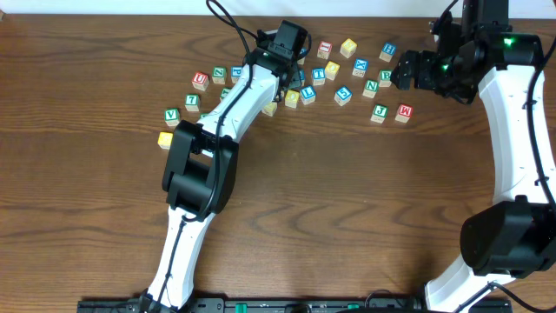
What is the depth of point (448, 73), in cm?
63.8
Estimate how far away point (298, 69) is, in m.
0.864
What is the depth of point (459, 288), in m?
0.581
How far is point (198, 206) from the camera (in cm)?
57.5
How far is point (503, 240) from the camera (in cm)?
44.7
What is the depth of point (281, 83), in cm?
71.2
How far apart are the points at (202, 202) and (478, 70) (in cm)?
42.1
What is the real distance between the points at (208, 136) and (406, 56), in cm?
37.6
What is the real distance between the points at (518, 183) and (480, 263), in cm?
10.8
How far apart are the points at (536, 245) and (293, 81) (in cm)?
55.2
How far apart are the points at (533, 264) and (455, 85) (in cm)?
29.8
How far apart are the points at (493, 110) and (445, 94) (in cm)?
19.5
